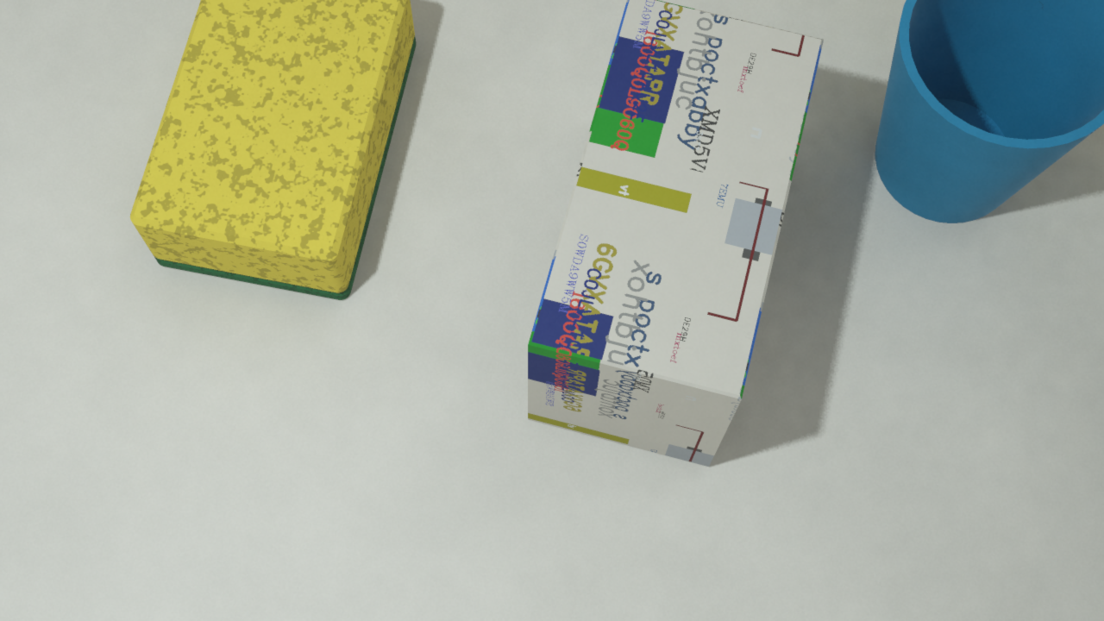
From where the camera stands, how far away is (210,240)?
1.500ft

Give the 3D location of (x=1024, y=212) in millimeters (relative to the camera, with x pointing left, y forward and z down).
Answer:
(-167, 504, -35)

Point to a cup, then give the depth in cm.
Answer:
(992, 90), 50.3 cm

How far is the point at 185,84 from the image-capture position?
0.47 metres

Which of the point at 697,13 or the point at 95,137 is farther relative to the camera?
the point at 95,137

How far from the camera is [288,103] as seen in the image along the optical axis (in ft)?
1.55

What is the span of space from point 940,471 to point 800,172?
116 millimetres

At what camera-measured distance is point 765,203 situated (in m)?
0.42

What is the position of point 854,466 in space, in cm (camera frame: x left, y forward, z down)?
(-10.0, 47.1, 5.1)

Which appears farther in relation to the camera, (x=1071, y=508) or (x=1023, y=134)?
(x=1023, y=134)

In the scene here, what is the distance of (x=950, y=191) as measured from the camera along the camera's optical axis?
1.547ft

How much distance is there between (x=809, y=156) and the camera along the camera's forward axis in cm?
51.1

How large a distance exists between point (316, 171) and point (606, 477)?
0.14 metres

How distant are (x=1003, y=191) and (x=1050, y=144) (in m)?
0.04

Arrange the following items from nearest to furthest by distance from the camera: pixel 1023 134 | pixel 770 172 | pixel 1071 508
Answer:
pixel 770 172 → pixel 1071 508 → pixel 1023 134

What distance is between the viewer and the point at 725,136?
0.42m

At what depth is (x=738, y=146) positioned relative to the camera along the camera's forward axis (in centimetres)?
42.4
